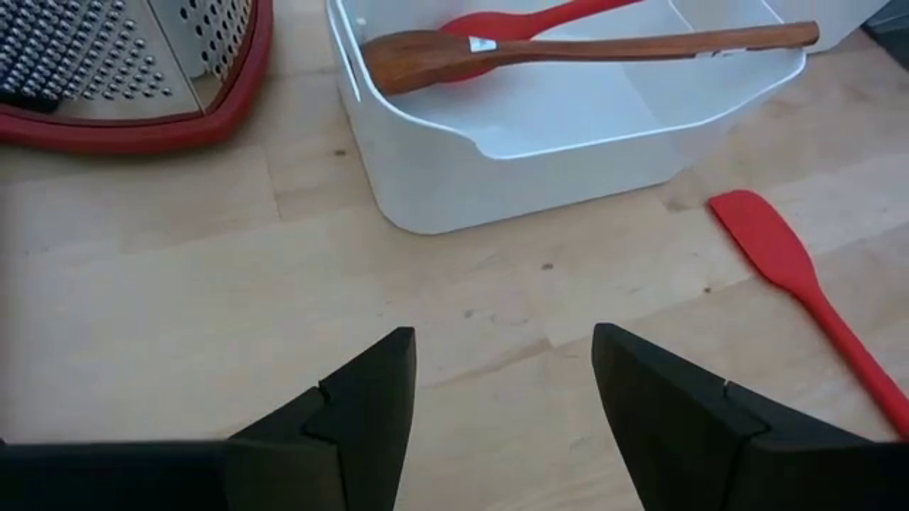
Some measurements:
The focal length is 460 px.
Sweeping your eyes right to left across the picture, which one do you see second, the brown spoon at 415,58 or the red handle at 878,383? the brown spoon
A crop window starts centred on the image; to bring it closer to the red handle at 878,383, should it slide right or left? right
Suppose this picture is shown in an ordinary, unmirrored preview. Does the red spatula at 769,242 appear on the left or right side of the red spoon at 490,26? right
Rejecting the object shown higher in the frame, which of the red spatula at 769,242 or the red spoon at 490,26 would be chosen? the red spatula
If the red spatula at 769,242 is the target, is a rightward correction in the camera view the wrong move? no
